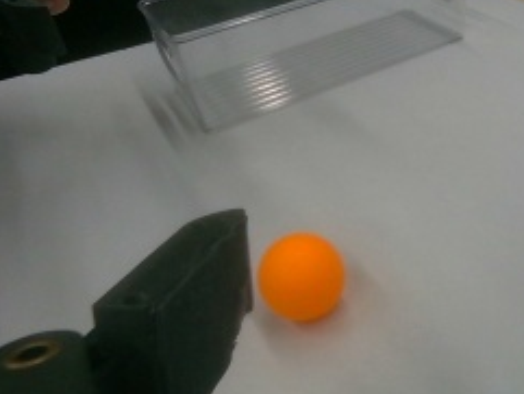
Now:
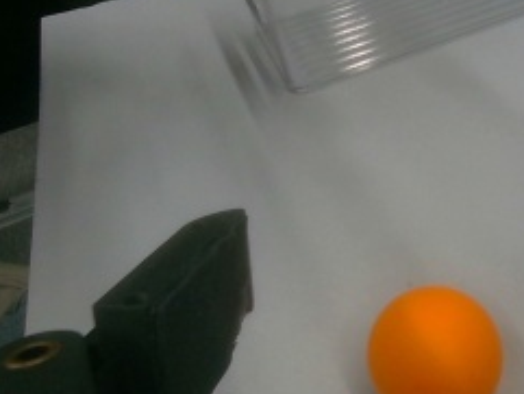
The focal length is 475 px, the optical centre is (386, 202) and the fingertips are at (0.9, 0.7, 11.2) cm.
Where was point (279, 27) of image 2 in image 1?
[194, 85]
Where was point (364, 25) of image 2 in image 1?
[261, 81]
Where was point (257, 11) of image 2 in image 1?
[175, 74]
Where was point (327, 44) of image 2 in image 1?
[232, 96]
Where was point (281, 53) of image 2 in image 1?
[196, 104]
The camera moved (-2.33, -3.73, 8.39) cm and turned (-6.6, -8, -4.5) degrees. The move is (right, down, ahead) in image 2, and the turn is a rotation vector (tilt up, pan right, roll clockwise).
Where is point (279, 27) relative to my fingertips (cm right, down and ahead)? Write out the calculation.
In image 1: (194, 85)
Lens distortion: small, but the parallax is too slight for a reliable depth
Depth ≈ 24.5 cm
Right of the camera = (x - centre x) * depth / focal length = (279 - 386) * 24.5 / 475 = -5.5 cm
Down from the camera = (y - centre y) * depth / focal length = (27 - 202) * 24.5 / 475 = -9.0 cm
Offset = (right, down, depth) - fingertips = (-5.5, -9.0, 24.5) - (0.9, 0.7, 11.2) = (-6.4, -9.7, 13.3) cm
Would the fingertips close on that exact spot? no
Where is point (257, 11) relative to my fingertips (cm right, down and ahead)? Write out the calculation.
In image 1: (175, 74)
Lens distortion: small
With the camera's turn undone = (175, 74) rotated by (6.6, 8, 4.5) degrees = (256, 7)
Shift in y = 7 - 11 = -4 px, too small to triangulate
Depth ≈ 25.0 cm
Right of the camera = (x - centre x) * depth / focal length = (257 - 386) * 25.0 / 475 = -6.8 cm
Down from the camera = (y - centre y) * depth / focal length = (11 - 202) * 25.0 / 475 = -10.1 cm
Offset = (right, down, depth) - fingertips = (-6.8, -10.1, 25.0) - (0.9, 0.7, 11.2) = (-7.7, -10.8, 13.8) cm
Would the fingertips close on that exact spot? no
